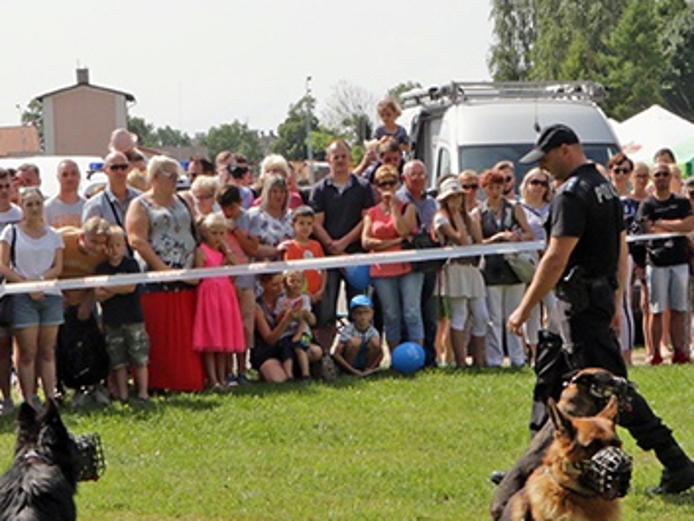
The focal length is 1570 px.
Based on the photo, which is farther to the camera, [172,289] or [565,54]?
[565,54]

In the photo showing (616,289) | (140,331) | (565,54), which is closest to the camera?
(616,289)

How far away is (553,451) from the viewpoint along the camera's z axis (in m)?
6.38

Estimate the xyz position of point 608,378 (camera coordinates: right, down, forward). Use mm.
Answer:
(1191, 539, 7182)

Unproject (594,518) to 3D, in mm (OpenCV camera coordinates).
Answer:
(998, 1038, 6302)

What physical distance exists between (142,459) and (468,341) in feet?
17.9

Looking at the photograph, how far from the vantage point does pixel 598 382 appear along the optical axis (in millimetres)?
7070

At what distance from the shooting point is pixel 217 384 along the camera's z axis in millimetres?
14162

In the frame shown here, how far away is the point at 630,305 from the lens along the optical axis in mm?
16451

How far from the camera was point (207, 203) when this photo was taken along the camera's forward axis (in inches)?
593

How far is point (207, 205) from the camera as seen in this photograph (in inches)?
593

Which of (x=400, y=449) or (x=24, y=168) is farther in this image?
(x=24, y=168)

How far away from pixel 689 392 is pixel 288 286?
12.5ft

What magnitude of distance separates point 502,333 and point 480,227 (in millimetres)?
1087

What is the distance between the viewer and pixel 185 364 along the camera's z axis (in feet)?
45.5

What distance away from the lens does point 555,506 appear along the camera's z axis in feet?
20.7

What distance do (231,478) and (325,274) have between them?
511 centimetres

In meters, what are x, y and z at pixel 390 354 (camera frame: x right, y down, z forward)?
(0.42, 0.92, 15.31)

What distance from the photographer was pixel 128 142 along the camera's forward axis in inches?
617

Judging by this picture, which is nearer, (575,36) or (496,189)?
(496,189)

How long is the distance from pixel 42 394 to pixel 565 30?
6868 cm

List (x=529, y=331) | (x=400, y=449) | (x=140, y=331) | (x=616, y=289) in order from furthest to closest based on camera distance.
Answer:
(x=529, y=331)
(x=140, y=331)
(x=400, y=449)
(x=616, y=289)

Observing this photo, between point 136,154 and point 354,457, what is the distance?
6.04 metres
